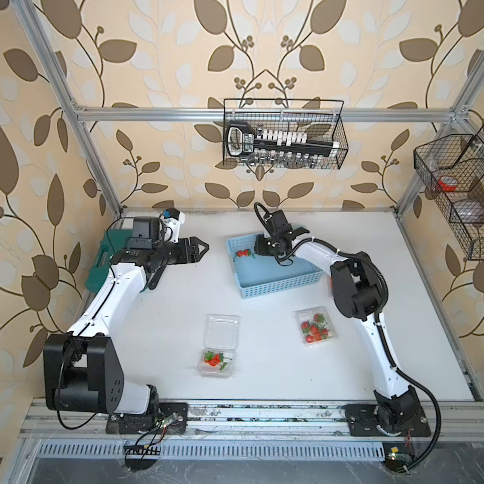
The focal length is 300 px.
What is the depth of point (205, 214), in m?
1.235
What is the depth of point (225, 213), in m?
1.233
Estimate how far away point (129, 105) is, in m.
0.938
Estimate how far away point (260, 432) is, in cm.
74.8
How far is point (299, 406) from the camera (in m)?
0.787
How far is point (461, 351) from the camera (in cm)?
92.0
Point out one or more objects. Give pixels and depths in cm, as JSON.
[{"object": "aluminium frame post", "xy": [28, 10], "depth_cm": 73.3}, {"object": "red tape roll", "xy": [447, 184], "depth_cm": 82.8}, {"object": "aluminium base rail", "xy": [457, 420], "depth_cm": 77.1}, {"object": "black white tool set", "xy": [243, 141], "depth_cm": 86.2}]
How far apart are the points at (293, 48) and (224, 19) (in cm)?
19.7
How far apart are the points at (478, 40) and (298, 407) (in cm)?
109.0
